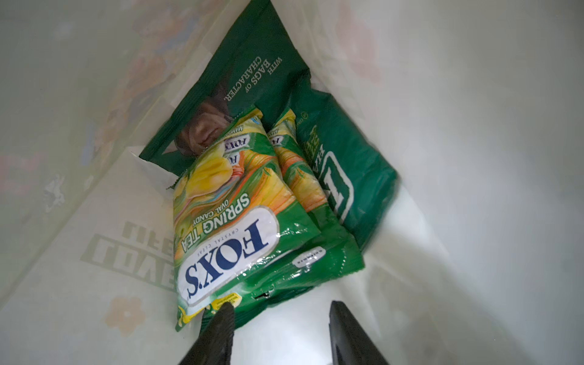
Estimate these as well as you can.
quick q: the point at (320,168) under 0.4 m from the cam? yep
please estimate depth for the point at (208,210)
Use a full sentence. The camera sees the point at (208,210) at a depth of 0.185 m.
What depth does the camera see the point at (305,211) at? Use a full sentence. The estimated depth of the point at (305,211) from the camera is 0.148 m.
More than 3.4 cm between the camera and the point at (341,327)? yep
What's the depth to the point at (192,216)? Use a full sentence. The estimated depth of the point at (192,216) from the camera is 0.191 m.
